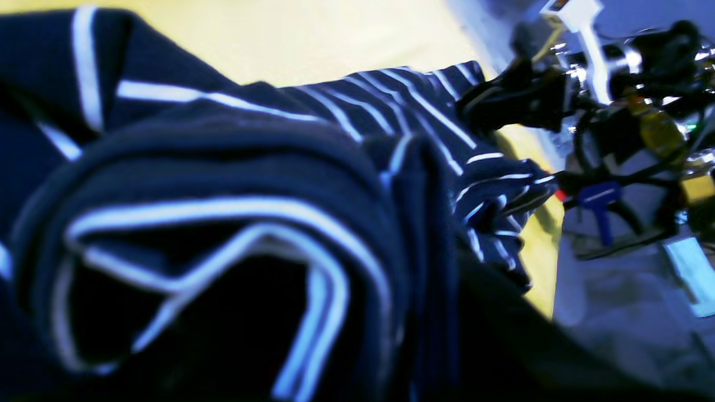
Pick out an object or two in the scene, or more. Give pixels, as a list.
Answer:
- T-shirt (220, 183)

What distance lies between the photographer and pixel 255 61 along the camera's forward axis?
8.25 inches

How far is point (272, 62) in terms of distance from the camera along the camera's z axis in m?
0.22

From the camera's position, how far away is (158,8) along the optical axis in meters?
0.18

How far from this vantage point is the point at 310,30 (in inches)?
10.26
